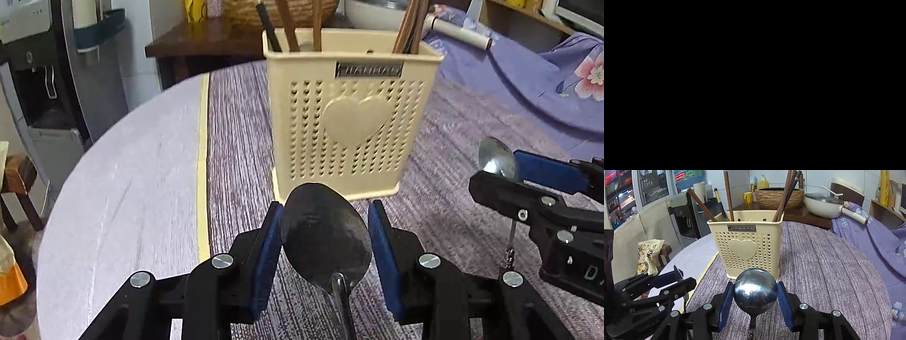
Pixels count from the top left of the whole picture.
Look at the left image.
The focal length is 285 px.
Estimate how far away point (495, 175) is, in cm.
12.9
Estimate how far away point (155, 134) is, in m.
0.34
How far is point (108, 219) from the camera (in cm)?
22.0
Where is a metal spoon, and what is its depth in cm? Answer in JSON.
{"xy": [324, 231], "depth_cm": 10.7}
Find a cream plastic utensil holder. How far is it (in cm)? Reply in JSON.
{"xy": [351, 120], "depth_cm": 22.6}
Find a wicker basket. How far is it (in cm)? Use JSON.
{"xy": [299, 4], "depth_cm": 71.2}
